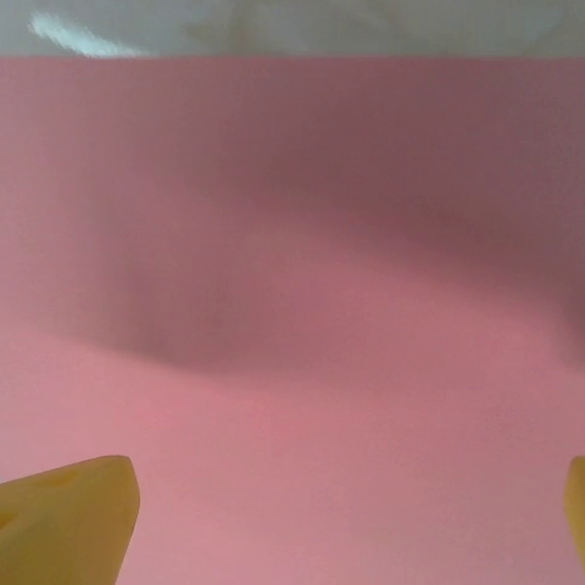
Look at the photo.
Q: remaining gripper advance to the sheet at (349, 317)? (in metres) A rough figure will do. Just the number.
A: 0.02
